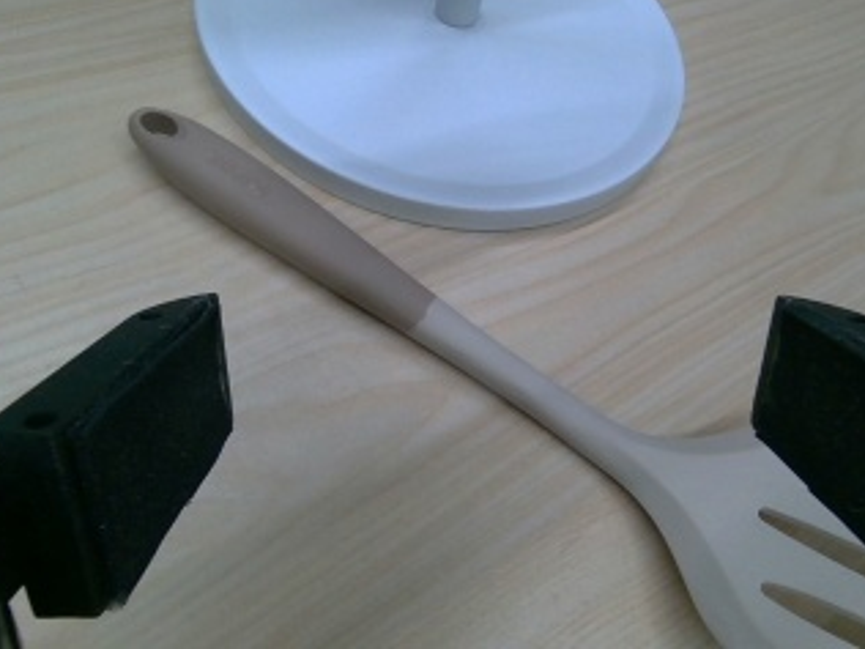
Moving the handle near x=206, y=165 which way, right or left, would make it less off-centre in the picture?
right
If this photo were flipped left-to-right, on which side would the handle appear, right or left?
right
